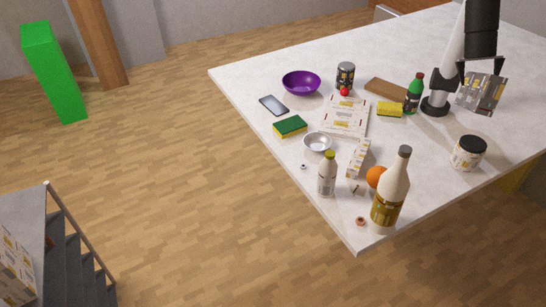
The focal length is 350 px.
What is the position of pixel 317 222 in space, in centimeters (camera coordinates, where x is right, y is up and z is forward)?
(27.2, -41.7, 214.8)

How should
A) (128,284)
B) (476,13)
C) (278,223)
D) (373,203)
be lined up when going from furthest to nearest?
1. (278,223)
2. (128,284)
3. (373,203)
4. (476,13)

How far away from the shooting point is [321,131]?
4.337 ft

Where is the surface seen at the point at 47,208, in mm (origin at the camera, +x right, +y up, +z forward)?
(-1437, -351, 2249)

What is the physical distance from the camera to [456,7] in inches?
86.03

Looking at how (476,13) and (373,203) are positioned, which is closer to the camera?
(476,13)

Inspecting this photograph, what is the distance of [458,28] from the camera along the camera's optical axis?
116.9cm

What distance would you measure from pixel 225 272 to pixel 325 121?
1.058 metres

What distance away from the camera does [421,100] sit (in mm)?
1419

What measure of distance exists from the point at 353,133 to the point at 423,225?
113.7cm

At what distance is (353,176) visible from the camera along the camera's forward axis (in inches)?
45.29

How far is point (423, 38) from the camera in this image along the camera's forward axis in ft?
6.175

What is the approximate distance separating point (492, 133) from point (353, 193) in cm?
63.7

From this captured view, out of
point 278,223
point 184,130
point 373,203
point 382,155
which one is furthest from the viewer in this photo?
point 184,130

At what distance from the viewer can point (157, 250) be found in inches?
79.62

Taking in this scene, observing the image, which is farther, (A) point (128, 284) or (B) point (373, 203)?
(A) point (128, 284)

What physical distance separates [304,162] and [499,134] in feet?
2.446

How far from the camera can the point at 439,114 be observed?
4.515 ft

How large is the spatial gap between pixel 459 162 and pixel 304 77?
2.378 ft

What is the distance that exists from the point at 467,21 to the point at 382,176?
0.421 meters

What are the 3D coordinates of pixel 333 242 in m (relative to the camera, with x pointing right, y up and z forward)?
(0.348, -0.513, 2.045)

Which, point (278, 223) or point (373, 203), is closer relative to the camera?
point (373, 203)

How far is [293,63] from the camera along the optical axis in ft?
5.609
